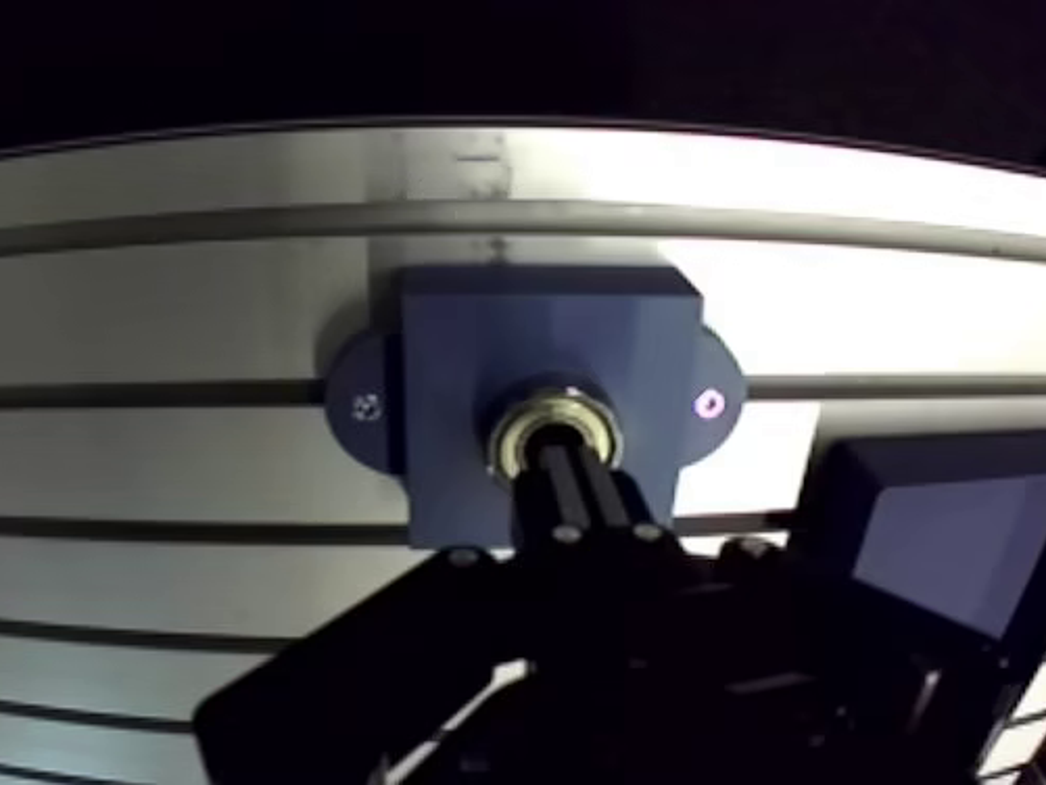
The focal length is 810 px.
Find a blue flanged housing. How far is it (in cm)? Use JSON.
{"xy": [539, 324], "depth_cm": 19.3}
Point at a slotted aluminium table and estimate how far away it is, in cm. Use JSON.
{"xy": [69, 314], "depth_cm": 21.5}
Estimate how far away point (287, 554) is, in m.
0.253
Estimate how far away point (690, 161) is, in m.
0.196
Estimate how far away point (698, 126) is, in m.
0.196
